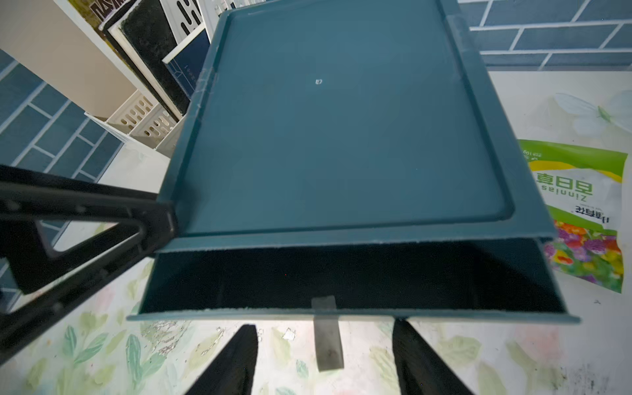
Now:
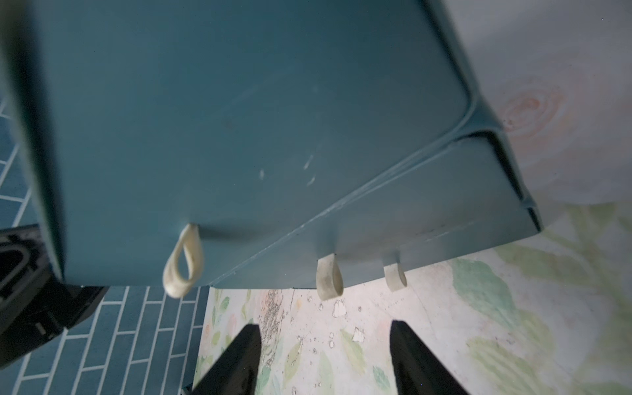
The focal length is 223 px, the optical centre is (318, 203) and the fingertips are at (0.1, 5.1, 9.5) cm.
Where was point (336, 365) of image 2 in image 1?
[260, 356]
